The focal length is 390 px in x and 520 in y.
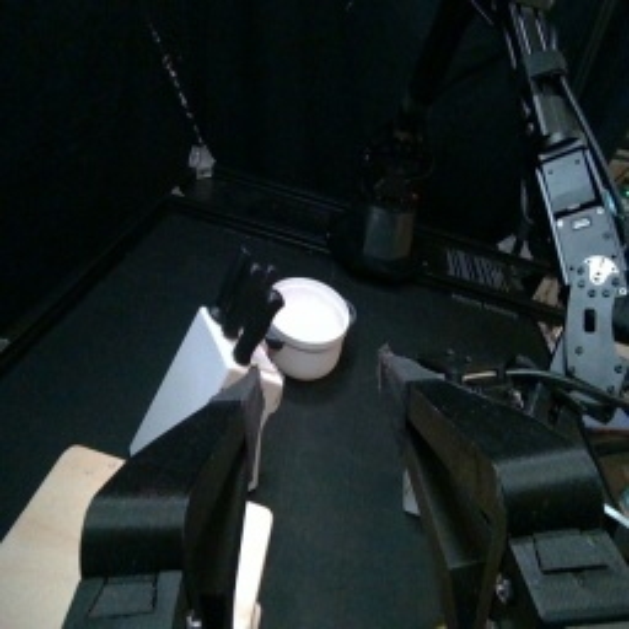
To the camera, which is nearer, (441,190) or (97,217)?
(97,217)

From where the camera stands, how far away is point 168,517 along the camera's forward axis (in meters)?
0.070

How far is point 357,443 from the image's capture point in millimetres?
466

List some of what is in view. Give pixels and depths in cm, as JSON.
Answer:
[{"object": "knife block", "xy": [205, 377], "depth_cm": 31.8}, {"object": "pot", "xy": [308, 323], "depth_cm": 51.9}]

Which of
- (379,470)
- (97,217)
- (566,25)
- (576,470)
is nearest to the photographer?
(576,470)

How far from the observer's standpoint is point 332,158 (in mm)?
903

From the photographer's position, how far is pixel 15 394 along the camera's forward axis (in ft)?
1.407

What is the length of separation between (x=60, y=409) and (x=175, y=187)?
1.529ft

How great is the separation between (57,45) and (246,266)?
35.9 cm

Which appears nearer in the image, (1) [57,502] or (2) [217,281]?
(1) [57,502]

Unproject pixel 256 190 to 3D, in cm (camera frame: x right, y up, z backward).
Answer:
(-13.5, 21.9, -88.2)

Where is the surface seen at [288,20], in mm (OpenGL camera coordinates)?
(-56, 462, -793)

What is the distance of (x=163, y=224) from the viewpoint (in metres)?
0.715

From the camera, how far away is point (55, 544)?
8.61 inches

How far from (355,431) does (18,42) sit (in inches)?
19.73

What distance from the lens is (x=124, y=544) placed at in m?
0.069

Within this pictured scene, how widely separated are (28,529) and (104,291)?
0.394 meters

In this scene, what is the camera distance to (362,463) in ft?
1.472
